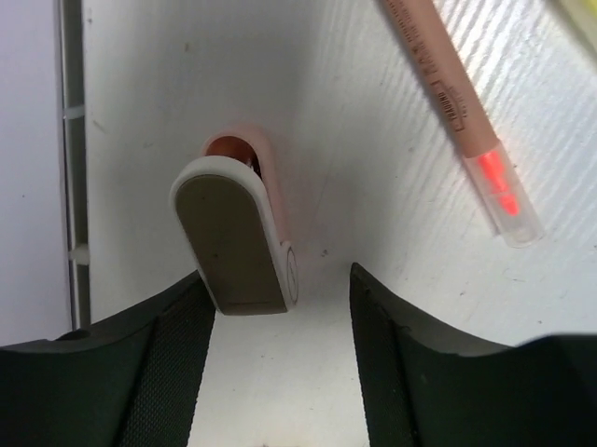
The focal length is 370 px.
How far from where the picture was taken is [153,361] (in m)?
0.083

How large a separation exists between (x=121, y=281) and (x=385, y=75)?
143 mm

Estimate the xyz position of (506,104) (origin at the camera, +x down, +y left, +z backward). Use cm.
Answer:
(-4.0, -6.7, -11.6)

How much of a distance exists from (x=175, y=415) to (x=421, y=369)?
0.228 ft

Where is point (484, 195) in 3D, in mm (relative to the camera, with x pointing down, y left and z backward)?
(-12, -66, -128)

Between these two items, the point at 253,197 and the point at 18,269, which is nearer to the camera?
the point at 253,197

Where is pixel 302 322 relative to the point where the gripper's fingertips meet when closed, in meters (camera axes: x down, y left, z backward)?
(0.026, -0.008, -0.018)

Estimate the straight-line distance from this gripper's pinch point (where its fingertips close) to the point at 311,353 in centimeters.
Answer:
5.2

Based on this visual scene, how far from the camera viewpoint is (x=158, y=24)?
118mm

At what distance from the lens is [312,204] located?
0.140 metres

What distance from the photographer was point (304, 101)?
123 millimetres

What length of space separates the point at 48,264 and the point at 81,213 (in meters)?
0.036

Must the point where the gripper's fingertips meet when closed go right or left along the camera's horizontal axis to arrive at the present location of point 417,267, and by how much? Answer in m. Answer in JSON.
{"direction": "right", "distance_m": 0.054}

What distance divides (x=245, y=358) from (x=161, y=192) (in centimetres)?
9.2

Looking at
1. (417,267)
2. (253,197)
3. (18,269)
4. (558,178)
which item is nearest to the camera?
(253,197)

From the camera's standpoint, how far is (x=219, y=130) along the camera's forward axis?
0.131 metres

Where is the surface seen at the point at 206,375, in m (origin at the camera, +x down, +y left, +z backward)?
(0.077, 0.048, -0.191)

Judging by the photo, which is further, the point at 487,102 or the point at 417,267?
the point at 417,267

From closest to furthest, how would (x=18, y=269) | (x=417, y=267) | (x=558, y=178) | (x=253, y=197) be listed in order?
(x=253, y=197) → (x=558, y=178) → (x=417, y=267) → (x=18, y=269)

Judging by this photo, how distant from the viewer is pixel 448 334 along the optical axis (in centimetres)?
7.7

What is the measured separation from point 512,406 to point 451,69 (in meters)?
0.096

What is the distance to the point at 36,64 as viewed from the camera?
12.7cm

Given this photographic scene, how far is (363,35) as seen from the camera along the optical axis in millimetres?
112

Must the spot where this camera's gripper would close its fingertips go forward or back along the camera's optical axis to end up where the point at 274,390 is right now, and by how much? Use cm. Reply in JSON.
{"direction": "forward", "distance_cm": 4.1}

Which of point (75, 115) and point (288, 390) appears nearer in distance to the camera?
point (75, 115)

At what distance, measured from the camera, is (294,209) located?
0.466 ft

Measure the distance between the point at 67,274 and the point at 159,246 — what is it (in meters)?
0.051
